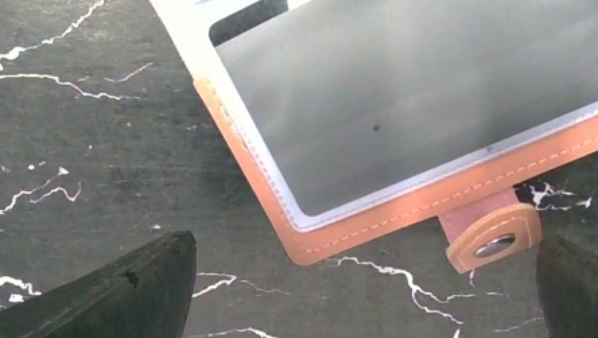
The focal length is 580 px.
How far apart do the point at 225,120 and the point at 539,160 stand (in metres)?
0.080

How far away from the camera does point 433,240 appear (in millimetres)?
161

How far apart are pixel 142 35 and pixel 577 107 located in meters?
0.109

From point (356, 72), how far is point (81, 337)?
0.081 metres

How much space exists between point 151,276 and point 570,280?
0.088 metres

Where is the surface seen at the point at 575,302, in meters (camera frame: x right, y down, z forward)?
(0.058, 0.028, 0.115)

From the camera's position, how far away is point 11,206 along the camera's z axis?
0.178 m

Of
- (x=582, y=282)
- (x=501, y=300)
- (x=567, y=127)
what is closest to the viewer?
(x=582, y=282)

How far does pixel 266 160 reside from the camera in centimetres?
15.3

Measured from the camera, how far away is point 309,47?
139 mm

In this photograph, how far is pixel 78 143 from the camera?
0.167 metres

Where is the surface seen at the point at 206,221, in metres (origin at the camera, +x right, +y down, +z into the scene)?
(-0.025, 0.015, 0.170)

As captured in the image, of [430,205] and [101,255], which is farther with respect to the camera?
[101,255]

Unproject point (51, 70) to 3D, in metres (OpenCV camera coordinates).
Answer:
(-0.064, -0.026, 0.161)

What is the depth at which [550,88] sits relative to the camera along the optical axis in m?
0.132

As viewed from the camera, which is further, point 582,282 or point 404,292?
point 404,292

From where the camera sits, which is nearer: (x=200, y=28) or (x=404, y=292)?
(x=200, y=28)

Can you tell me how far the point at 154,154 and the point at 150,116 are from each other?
1.1 centimetres

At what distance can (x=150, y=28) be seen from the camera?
0.153m

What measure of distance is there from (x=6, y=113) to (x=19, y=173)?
1.7 centimetres

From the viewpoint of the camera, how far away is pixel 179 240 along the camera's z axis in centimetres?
14.3

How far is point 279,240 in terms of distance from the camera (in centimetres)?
16.8

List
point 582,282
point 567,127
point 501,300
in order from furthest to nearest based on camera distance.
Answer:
point 501,300, point 567,127, point 582,282
